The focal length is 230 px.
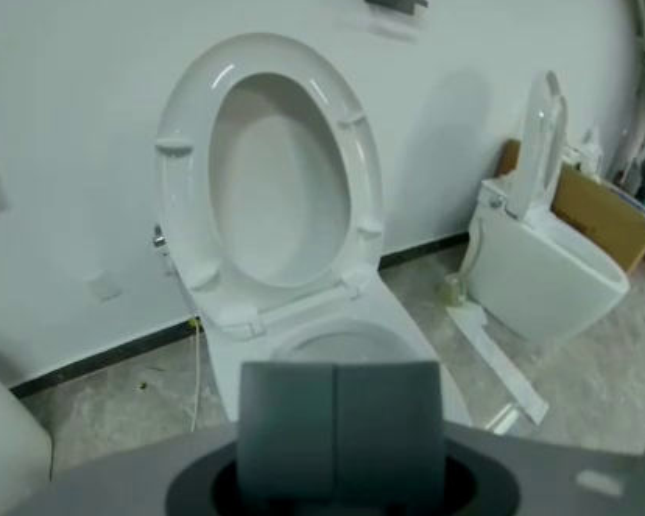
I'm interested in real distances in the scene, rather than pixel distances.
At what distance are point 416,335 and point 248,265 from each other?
317 mm

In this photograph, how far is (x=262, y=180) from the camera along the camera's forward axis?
0.36 metres

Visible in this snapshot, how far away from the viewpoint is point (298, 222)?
41.3 centimetres

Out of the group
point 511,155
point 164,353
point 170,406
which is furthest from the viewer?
point 511,155

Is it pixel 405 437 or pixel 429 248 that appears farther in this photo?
pixel 429 248

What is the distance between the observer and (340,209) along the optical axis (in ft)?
1.27

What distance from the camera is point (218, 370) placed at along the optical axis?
0.34 meters

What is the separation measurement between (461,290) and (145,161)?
1153mm

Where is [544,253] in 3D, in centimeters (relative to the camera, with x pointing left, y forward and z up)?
(-74.5, 61.6, 4.7)

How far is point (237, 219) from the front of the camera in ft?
1.18

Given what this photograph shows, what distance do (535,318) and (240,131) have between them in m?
1.09

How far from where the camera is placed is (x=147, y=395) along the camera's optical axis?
625 millimetres

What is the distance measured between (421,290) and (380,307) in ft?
2.11

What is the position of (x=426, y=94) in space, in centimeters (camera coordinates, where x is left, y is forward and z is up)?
(-33.3, 69.0, 56.0)

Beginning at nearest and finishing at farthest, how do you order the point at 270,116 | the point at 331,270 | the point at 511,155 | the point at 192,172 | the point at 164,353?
the point at 192,172, the point at 270,116, the point at 331,270, the point at 164,353, the point at 511,155

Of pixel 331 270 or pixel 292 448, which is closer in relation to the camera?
pixel 292 448

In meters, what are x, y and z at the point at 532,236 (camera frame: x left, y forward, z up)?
(-0.705, 0.642, 0.102)

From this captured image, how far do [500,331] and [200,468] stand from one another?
1.10 meters

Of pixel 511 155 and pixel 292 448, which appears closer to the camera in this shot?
pixel 292 448

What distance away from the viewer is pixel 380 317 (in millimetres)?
422

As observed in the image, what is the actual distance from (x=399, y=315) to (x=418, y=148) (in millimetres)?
670

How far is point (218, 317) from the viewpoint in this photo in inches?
13.74

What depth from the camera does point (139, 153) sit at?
474mm
